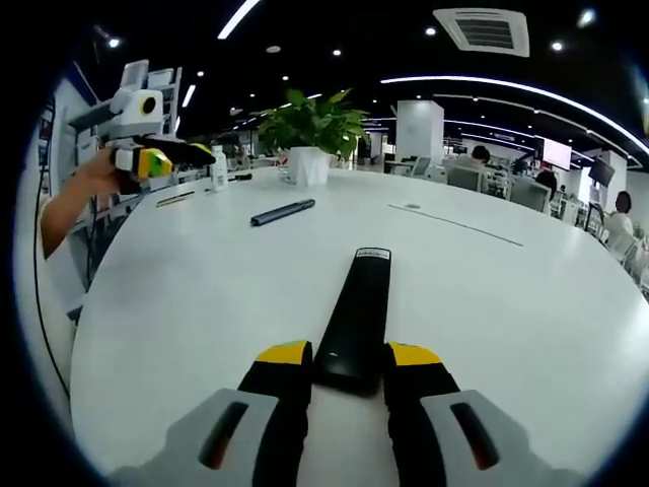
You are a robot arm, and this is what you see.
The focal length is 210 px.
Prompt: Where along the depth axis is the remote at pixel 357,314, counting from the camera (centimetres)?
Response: Roughly 13.5 cm

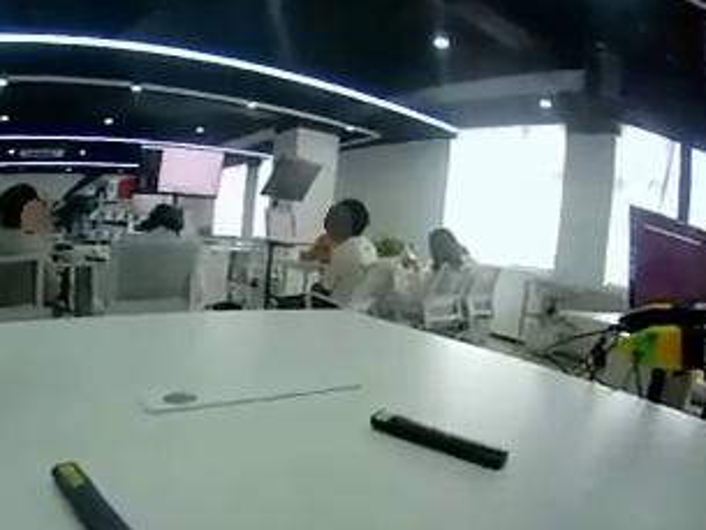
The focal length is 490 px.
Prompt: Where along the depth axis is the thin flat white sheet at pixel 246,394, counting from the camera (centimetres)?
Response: Roughly 55.5 cm

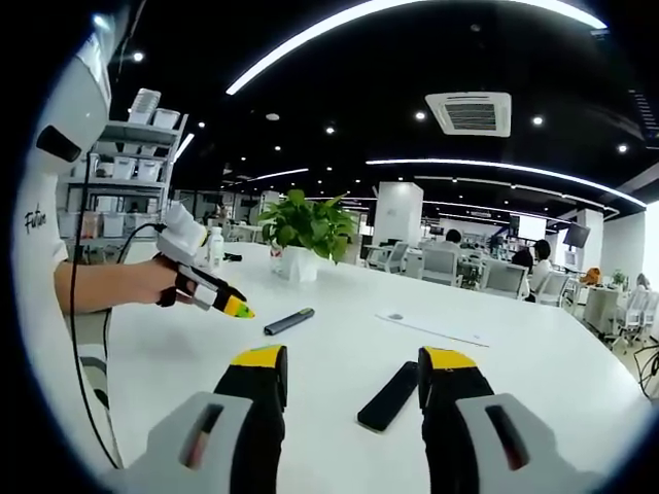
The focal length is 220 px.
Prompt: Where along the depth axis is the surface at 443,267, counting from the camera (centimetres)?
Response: Roughly 248.1 cm

